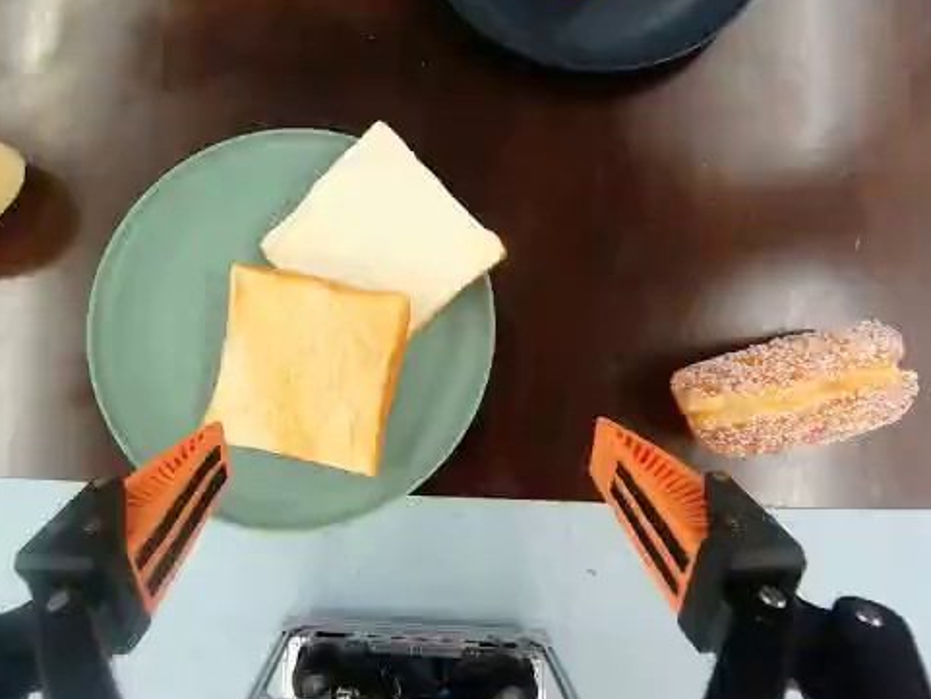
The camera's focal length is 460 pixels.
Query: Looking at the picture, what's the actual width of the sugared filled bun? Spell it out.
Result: Six centimetres
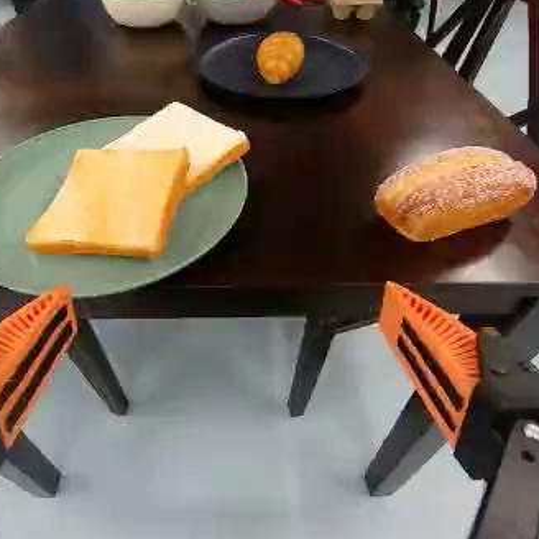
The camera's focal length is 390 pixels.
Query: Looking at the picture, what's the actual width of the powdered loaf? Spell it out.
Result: Seven centimetres
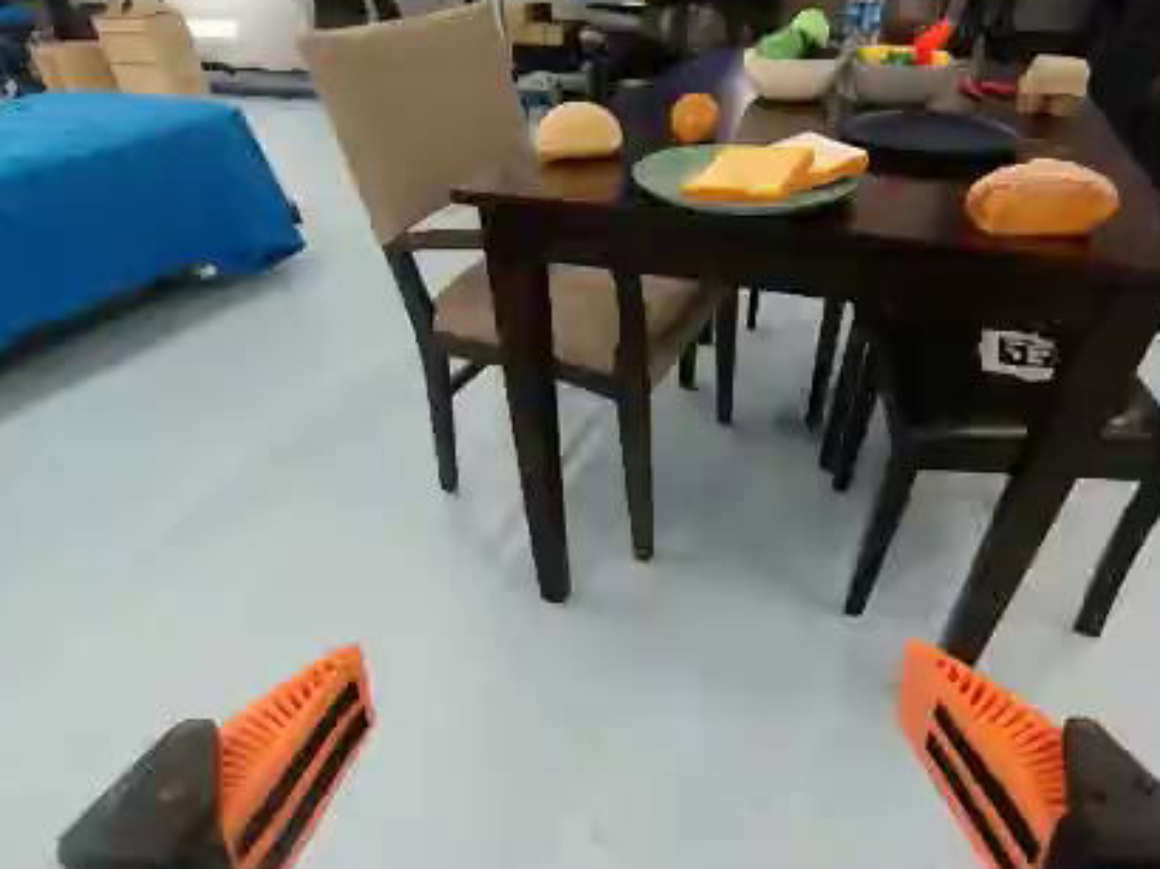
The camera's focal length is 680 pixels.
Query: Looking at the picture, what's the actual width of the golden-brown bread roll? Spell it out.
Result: Seven centimetres
